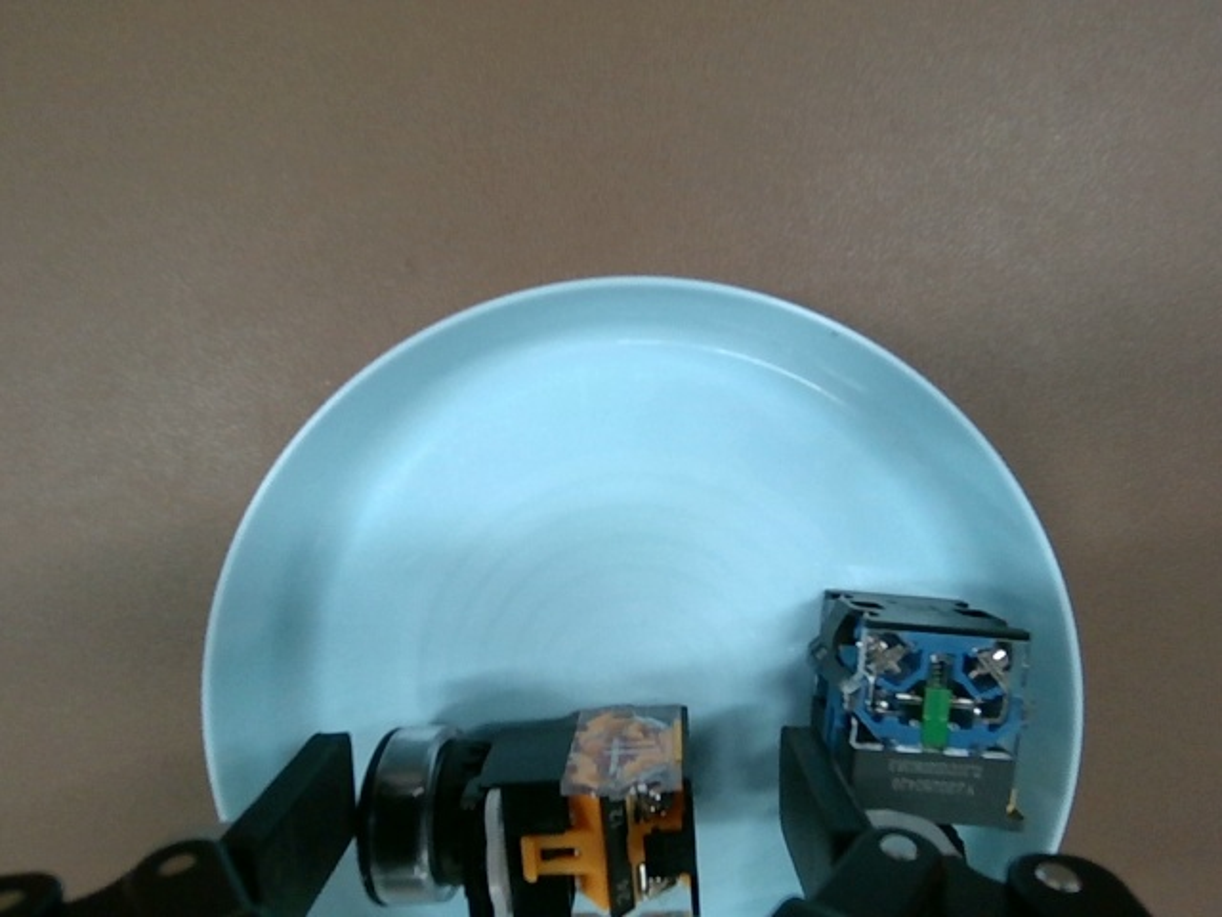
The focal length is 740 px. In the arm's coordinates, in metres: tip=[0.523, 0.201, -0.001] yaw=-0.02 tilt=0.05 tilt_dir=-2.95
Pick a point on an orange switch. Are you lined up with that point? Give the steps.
Orange switch: at (573, 812)
Spot straight below the gripper: (570, 746)
Gap right in the picture ≈ 0.003 m
Gap up in the picture ≈ -0.001 m
Picture right, in the arm's axes = (cos(yaw), sin(yaw)) = (cos(-0.02), sin(-0.02)) = (1.000, -0.020)
Picture up, in the arm's axes = (-sin(yaw), cos(yaw)) = (0.020, 1.000)
Move = gap right × picture right + gap up × picture up = 0.003 × (1.000, -0.020) + (-0.001) × (0.020, 1.000) = (0.003, -0.001) m
Goal = tip + move = (0.523, 0.201) + (0.003, -0.001) = (0.526, 0.200) m
Length of the move = √(0.003² + (-0.001)²) = 0.003 m
Lined up (within 0.02 m)? 0.003 < 0.02, so yes
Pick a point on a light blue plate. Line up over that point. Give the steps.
Light blue plate: at (611, 480)
Spot straight below the gripper: (570, 746)
Gap right in the picture ≈ 0.010 m
Gap up in the picture ≈ 0.058 m
Picture right, in the arm's axes = (cos(yaw), sin(yaw)) = (cos(-0.02), sin(-0.02)) = (1.000, -0.020)
Picture up, in the arm's axes = (-sin(yaw), cos(yaw)) = (0.020, 1.000)
Move = gap right × picture right + gap up × picture up = 0.010 × (1.000, -0.020) + 0.058 × (0.020, 1.000) = (0.011, 0.058) m
Goal = tip + move = (0.523, 0.201) + (0.011, 0.058) = (0.534, 0.259) m
Length of the move = √(0.011² + 0.058²) = 0.059 m
Lined up before the move (within 0.02 m)? 0.059 ≥ 0.02, so no
